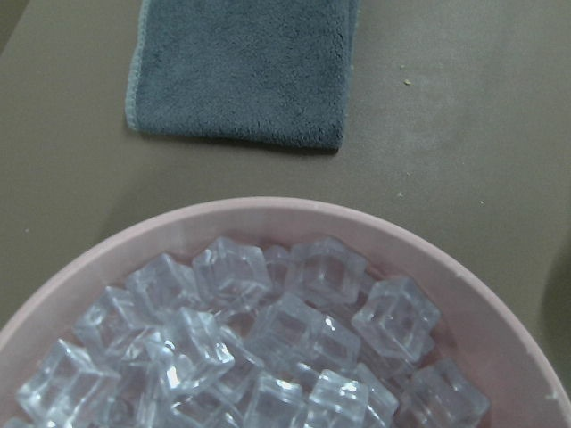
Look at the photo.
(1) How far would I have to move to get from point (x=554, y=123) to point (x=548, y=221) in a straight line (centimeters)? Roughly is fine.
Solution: 6 cm
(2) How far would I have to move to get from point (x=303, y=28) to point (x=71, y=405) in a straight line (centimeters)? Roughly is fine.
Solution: 22 cm
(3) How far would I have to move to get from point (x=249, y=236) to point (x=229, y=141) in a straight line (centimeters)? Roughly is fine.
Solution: 10 cm
